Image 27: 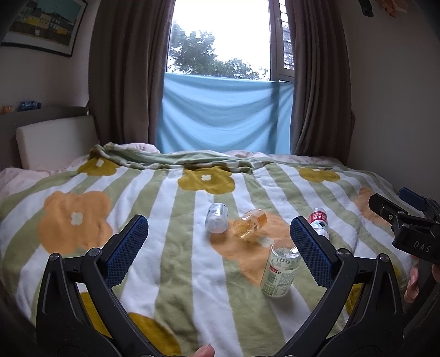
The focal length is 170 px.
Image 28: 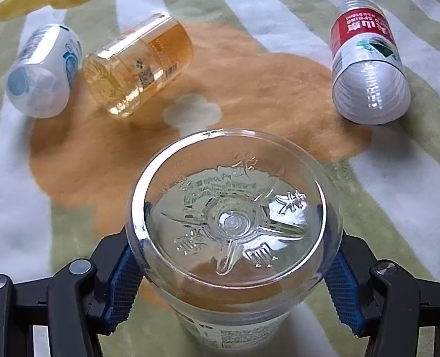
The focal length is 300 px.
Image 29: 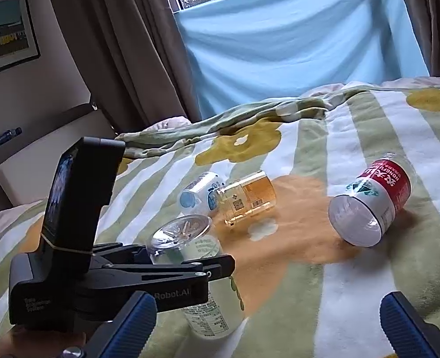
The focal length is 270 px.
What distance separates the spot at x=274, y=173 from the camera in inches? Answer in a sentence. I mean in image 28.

That's 3.5 in.

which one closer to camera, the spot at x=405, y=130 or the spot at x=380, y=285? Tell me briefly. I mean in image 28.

Closer: the spot at x=380, y=285

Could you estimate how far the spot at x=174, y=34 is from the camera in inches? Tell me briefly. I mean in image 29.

44.3 in or so.

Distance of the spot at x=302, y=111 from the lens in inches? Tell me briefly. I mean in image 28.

Looks like 9.0 in.

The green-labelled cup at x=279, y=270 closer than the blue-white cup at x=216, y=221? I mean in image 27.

yes

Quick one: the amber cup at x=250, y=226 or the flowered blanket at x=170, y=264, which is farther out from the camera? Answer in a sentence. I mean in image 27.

The amber cup is farther.

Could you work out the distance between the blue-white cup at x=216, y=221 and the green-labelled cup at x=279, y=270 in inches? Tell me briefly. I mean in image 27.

About 8.8 in.

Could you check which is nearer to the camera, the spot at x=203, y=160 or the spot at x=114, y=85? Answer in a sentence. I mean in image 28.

The spot at x=203, y=160 is nearer.

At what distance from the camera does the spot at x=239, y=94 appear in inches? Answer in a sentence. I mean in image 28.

The depth is 9.6 in.

